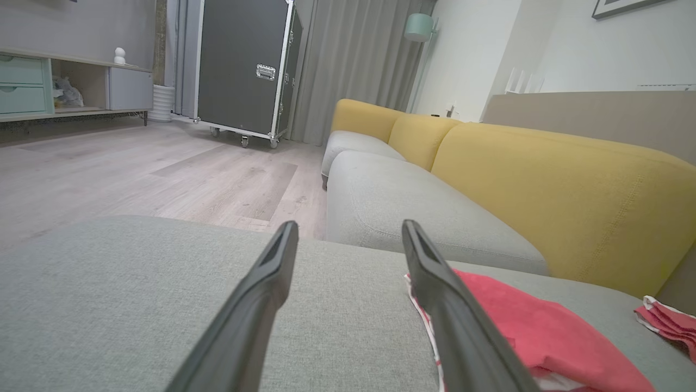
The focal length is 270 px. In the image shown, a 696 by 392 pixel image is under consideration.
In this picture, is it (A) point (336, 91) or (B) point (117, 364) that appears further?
(A) point (336, 91)

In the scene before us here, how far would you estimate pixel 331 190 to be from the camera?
1.156 m

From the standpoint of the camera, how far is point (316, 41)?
3176mm

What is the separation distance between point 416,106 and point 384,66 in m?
0.708

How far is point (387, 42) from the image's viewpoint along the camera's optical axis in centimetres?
324.6

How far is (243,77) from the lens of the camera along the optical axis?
225.9cm

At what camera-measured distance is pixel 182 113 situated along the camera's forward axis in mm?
3255

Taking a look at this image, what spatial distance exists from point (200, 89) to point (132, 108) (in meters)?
0.570

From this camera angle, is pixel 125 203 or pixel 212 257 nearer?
pixel 212 257

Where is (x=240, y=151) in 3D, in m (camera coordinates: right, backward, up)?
(-0.937, -2.317, 0.491)

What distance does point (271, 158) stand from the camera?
2.366m

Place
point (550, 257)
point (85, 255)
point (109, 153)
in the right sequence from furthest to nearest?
point (109, 153)
point (550, 257)
point (85, 255)

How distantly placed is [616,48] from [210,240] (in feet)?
6.195

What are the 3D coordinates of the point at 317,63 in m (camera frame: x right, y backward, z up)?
(-0.372, -3.258, 1.766)

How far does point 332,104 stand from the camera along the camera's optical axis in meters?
3.428

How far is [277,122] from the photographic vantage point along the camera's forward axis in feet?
8.002

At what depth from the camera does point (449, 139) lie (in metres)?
1.532

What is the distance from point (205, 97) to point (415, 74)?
2.501 m

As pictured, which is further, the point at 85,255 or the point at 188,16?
the point at 188,16

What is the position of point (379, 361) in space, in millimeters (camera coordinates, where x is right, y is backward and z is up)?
(27, -225, -132)

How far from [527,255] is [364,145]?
55.56 inches

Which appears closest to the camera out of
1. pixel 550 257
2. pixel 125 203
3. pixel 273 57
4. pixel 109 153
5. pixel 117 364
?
pixel 117 364

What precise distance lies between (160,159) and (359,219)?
1602mm
